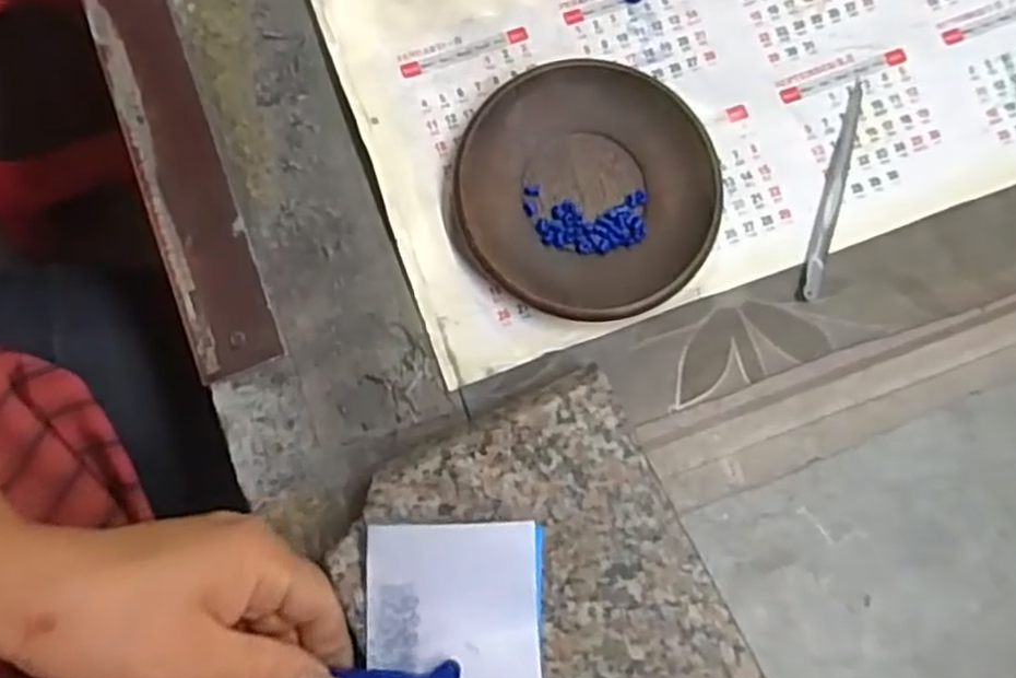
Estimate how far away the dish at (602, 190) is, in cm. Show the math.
Edges: (448, 190), (723, 190)
Actual size across the view ≈ 12.2 cm
Apparent size = 723 - 448 = 275 px
Focal length ≈ 790 px
Distance from the camera = focal length × actual size / apparent size = 790 × 12.2 / 275 = 35.0 cm
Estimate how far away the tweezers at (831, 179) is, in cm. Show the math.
Edges: (860, 82), (805, 303)
Actual size across the view ≈ 10.3 cm
Apparent size = √((860 - 805)² + (303 - 82)²) = 228 px
Distance from the camera = focal length × actual size / apparent size = 790 × 10.3 / 228 = 35.7 cm
